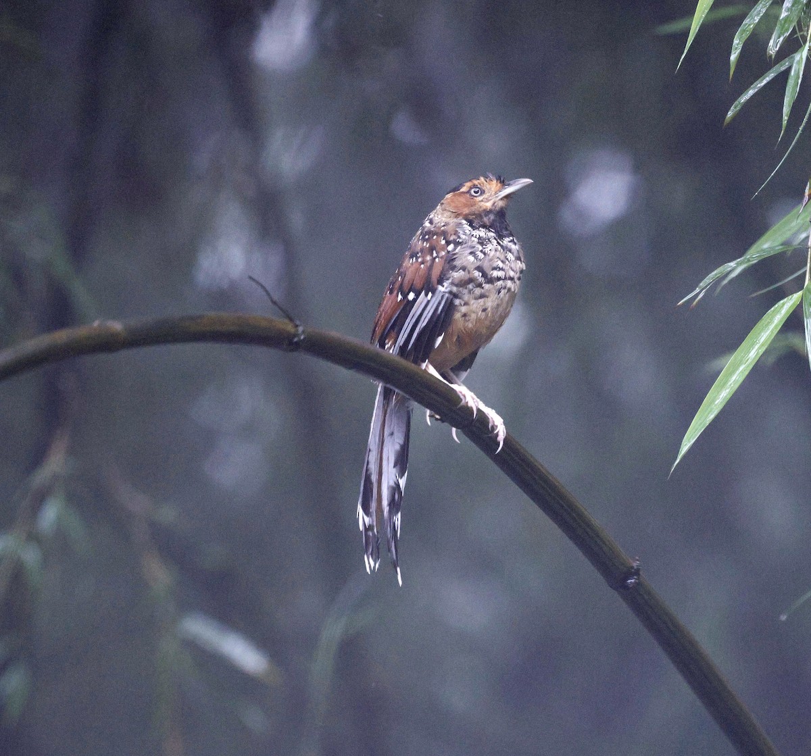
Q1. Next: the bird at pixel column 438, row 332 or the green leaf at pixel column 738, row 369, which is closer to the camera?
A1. The green leaf.

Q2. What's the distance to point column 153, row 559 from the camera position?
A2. 93.8 centimeters.

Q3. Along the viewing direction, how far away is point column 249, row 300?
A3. 93.9 centimeters.

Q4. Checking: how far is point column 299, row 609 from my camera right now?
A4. 94.2 centimeters.

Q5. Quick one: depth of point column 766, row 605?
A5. 89.2 centimeters.

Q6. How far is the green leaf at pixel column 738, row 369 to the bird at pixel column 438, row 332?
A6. 21.1 centimeters.

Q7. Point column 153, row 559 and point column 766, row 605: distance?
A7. 48.3 centimeters.

